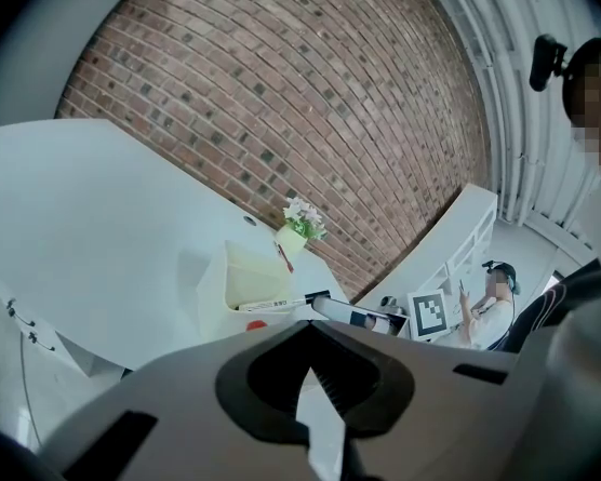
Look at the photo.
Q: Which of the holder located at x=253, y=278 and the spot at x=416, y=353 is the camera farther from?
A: the holder located at x=253, y=278
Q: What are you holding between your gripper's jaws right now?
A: Nothing that I can see
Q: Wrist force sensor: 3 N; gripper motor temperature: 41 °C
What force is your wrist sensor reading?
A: 3 N
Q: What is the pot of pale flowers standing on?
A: The white table
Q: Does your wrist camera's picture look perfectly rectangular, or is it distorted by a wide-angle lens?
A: Distorted by a wide-angle lens
